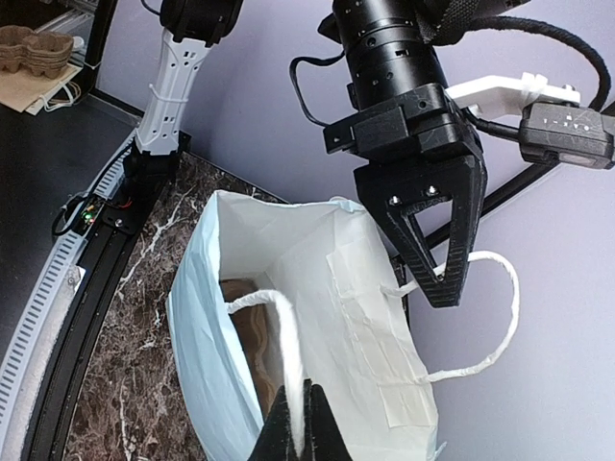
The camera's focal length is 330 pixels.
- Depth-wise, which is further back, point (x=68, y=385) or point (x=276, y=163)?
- point (x=276, y=163)
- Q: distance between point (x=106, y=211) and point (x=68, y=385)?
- around 30.8 centimetres
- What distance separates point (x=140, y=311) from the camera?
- around 49.1 centimetres
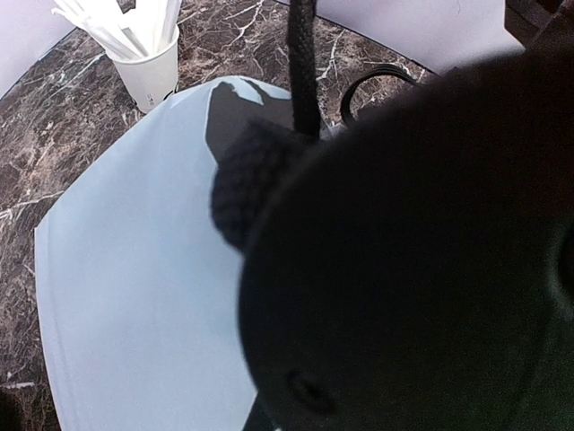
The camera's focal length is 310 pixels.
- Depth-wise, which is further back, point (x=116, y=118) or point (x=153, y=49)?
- point (x=116, y=118)
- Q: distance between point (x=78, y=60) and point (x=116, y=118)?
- around 18.4 centimetres
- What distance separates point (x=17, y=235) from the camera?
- around 29.5 centimetres
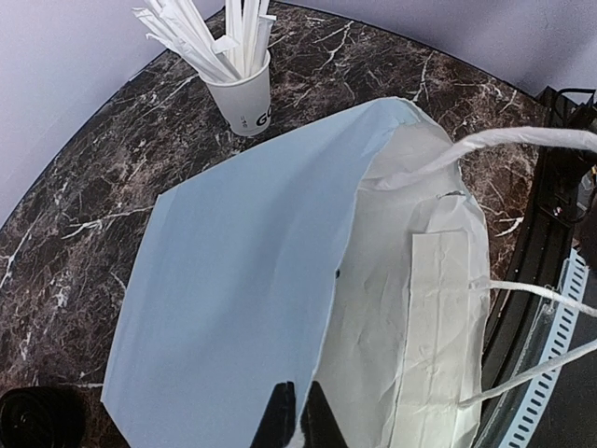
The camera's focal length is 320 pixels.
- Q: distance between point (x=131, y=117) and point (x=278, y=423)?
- around 55.0 centimetres
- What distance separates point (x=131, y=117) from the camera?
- around 48.6 centimetres
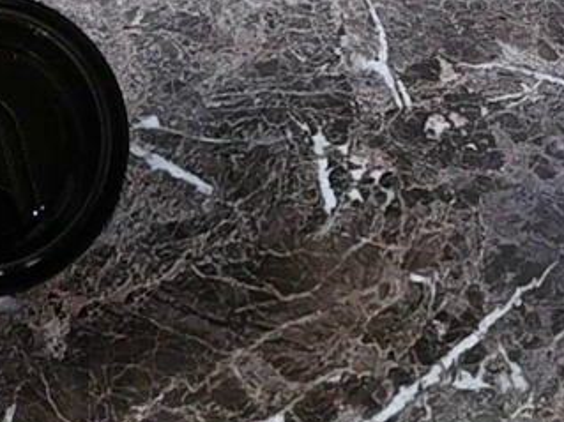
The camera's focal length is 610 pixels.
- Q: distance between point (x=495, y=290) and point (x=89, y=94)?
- around 21.2 centimetres
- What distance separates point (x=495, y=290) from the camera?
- around 28.8 centimetres
